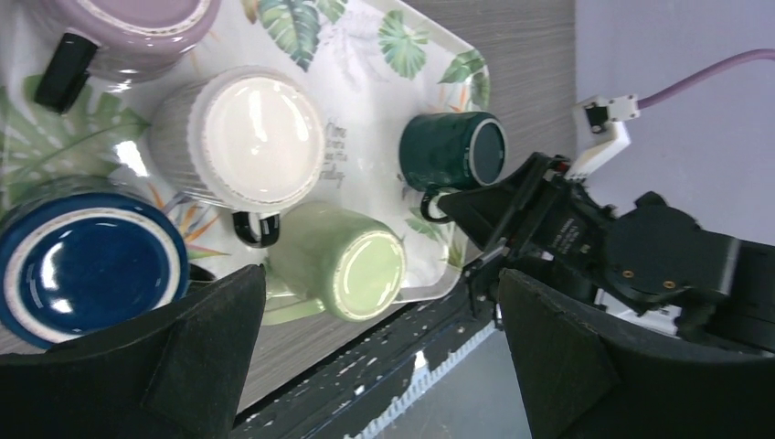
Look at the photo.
[request] How much lateral travel brings the tool tip in line with the blue mug at x=95, y=260, in centimetres? A rough figure will do. Answer in a sentence.
[reply] It comes to 14 centimetres to the left.
[request] How far away is the tray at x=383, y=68 from the hand's fingertips, in centimetres? A rough figure will do. Tell me briefly.
[reply] 30 centimetres away.
[request] How far ahead, along the approach direction, is the white mug at x=238, y=141 from the gripper fingers, in centimetres? A rough figure will do. Tell me briefly.
[reply] Approximately 9 centimetres.
[request] From the wrist camera view, how far is the purple mug at x=124, y=38 from the fingertips, in centimetres? A rough figure will do. Tell me briefly.
[reply] Estimated at 17 centimetres.
[request] How much lateral travel brings the tool tip in line with the white mug at x=238, y=141, in centimetres? A rough figure will do. Tell me briefly.
[reply] 8 centimetres to the left.
